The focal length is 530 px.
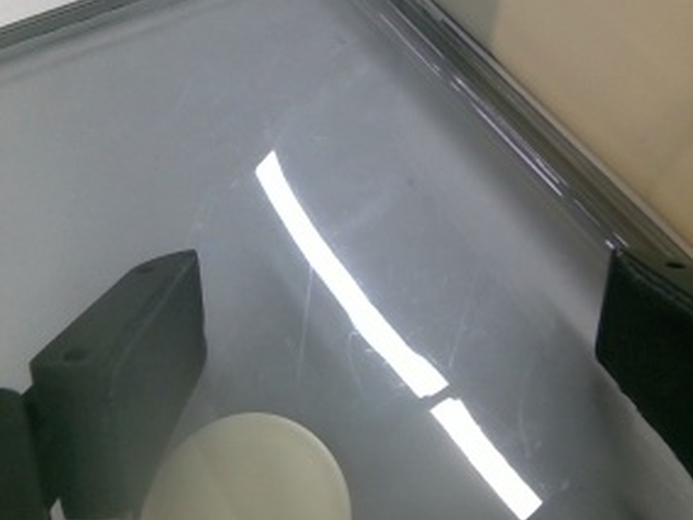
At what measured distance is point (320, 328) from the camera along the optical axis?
11.1 cm

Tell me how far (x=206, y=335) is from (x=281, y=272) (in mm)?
21

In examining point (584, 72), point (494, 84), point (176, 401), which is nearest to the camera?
point (176, 401)

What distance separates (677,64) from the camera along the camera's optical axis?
9.5cm

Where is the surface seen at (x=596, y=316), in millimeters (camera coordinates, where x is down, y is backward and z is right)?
(12, -111, 53)

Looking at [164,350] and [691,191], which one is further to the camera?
[691,191]

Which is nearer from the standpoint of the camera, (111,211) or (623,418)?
(623,418)

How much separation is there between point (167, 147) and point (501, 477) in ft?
0.353

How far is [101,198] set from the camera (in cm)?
12.8

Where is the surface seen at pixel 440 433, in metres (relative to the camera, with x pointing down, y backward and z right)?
(0.033, -0.100, 0.018)

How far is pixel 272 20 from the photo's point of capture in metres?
0.157

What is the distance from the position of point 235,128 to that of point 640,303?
102mm

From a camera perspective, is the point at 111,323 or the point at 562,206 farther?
the point at 562,206

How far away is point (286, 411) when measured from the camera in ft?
0.338

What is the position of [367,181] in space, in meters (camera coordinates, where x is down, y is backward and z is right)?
(-0.019, -0.128, 0.005)

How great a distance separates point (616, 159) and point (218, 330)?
0.319 feet

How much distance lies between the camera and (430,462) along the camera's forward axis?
9.8 centimetres

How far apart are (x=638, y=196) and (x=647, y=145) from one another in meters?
0.014

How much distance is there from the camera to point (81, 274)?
11.8 centimetres

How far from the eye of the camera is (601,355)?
99 mm

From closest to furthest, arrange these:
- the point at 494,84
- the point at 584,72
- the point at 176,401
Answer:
the point at 176,401 < the point at 584,72 < the point at 494,84

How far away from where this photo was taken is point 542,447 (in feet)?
0.323
